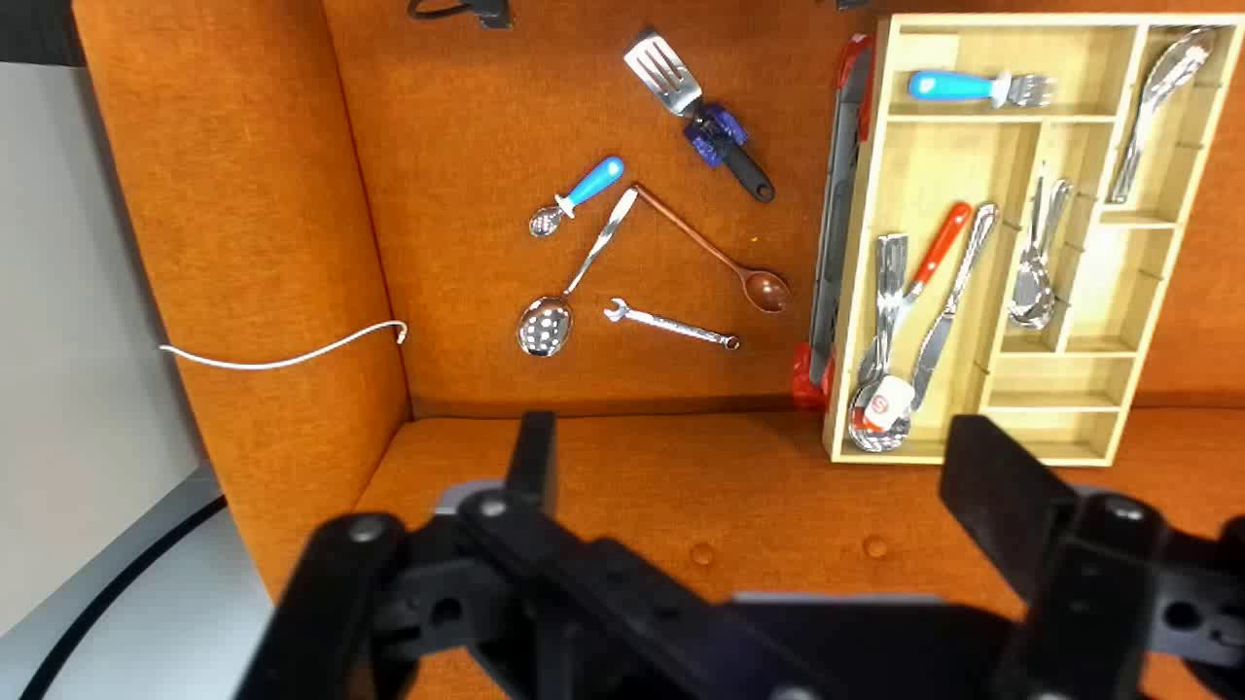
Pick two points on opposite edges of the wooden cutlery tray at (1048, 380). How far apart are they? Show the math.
Physical span ≈ 26.6 cm
Edge pixels: (852, 211), (1175, 257)
Span in the image = √((1175 - 852)² + (257 - 211)²) = 326 px
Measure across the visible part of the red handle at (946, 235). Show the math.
Physical span ≈ 7.8 cm
Edge pixels: (919, 284), (965, 203)
Span in the image = √((965 - 919)² + (284 - 203)²) = 93 px
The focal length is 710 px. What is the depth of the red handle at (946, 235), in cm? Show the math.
Depth = focal length × physical span / span in the image = 710 × 7.8 / 93 = 59.5 cm
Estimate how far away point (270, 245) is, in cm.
72.3
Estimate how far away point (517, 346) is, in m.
0.840
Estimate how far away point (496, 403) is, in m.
0.870
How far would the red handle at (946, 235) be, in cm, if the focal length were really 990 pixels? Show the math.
Depth = focal length × physical span / span in the image = 990 × 7.8 / 93 = 83.0 cm
